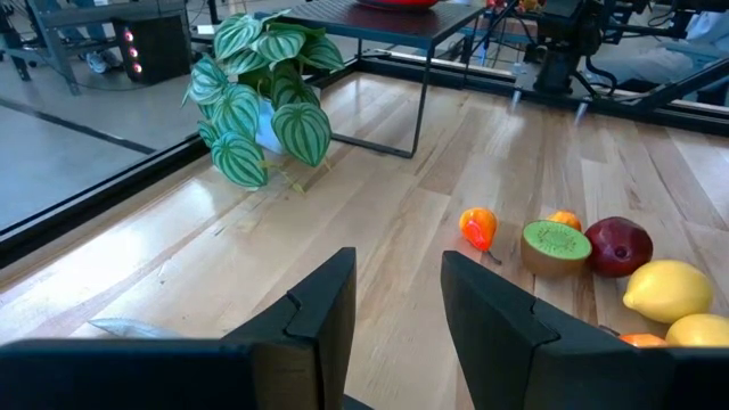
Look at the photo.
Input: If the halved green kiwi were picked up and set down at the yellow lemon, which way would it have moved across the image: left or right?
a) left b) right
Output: b
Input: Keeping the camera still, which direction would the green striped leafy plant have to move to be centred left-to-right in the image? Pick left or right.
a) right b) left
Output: a
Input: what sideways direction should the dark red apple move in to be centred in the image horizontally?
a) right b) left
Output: b
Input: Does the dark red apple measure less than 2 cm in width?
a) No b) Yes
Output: a
